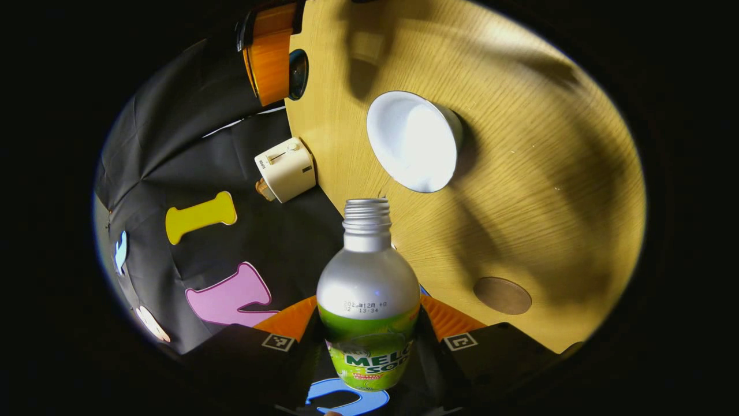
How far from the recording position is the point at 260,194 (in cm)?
51.6

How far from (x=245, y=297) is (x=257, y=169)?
1.444ft

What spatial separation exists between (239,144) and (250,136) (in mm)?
49

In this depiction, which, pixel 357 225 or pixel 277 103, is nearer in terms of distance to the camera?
pixel 357 225

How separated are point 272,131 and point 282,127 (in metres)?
0.039

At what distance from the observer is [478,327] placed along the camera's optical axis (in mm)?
67

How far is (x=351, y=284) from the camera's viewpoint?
0.257 ft

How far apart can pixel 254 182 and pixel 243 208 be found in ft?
0.341

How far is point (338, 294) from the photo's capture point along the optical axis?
0.257 feet

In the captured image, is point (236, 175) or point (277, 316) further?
point (236, 175)

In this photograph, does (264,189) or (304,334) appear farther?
(264,189)

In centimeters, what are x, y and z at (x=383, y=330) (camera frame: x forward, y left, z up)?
(7.2, -0.7, -6.7)

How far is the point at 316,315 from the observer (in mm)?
93

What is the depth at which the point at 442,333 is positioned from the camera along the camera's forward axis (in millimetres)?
71

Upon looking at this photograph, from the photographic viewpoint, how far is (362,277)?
80mm

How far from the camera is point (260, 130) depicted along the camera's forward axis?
19.59 inches

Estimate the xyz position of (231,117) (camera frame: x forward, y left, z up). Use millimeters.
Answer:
(427, 481, 371)
